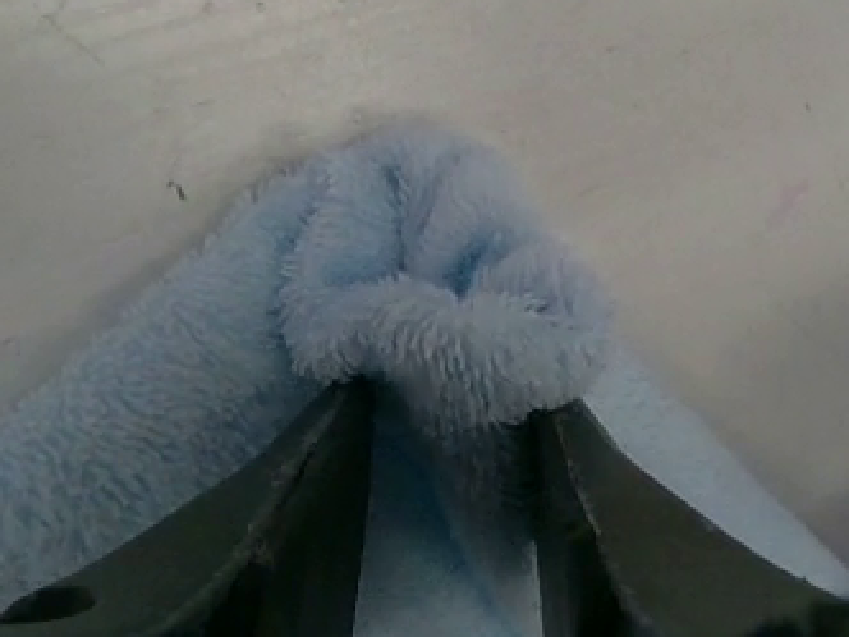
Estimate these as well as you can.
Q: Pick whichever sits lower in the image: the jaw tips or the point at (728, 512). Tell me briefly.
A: The point at (728, 512) is lower in the image.
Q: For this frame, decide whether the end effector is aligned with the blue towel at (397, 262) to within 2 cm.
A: yes
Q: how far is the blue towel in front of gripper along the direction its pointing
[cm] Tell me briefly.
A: That'd be 2.2 cm.
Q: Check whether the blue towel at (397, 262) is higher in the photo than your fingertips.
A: Yes.
